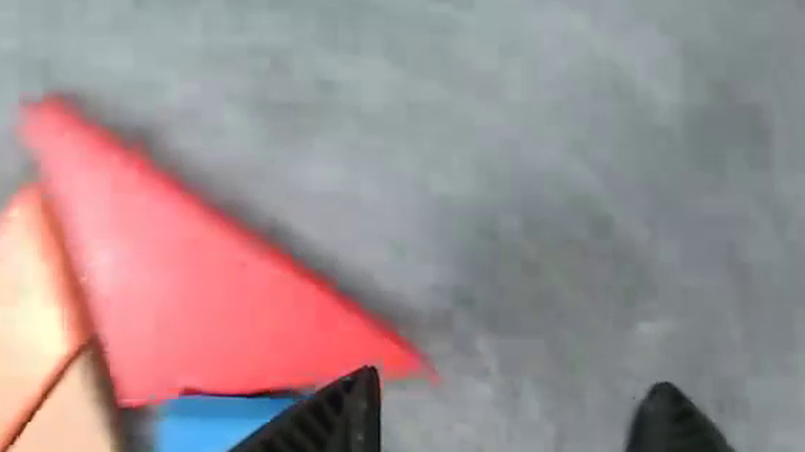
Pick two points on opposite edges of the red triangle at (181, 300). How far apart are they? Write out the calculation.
Actual size ~ 4.8 cm
Endpoints: (117, 392), (235, 224)
Size in the image = sqrt((235 - 117)**2 + (392 - 224)**2) = 205 px
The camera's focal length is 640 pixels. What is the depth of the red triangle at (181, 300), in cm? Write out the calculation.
Distance from the camera = focal length * actual size / size in the image = 640 * 4.8 / 205 = 15.0 cm
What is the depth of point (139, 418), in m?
0.158
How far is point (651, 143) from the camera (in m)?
0.156
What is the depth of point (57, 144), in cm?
13.2
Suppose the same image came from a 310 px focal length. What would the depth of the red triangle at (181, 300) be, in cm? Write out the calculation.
Distance from the camera = focal length * actual size / size in the image = 310 * 4.8 / 205 = 7.3 cm
